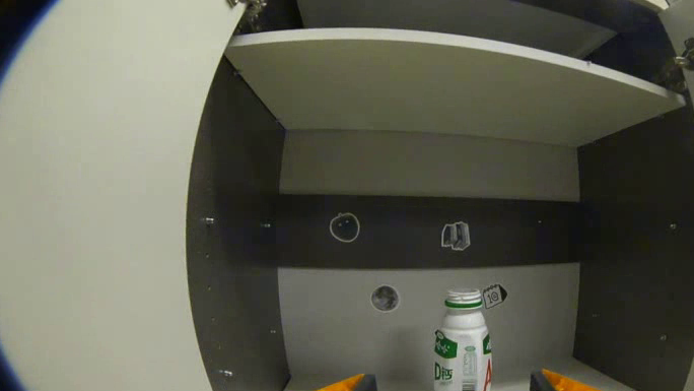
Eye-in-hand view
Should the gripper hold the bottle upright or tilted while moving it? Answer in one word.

Upright

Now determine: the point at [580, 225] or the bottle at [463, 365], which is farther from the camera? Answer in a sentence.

It's the point at [580, 225].

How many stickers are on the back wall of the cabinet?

Four stickers

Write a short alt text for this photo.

A white and green bottle stands inside an open cabinet, with small stickers on the back panel behind it.

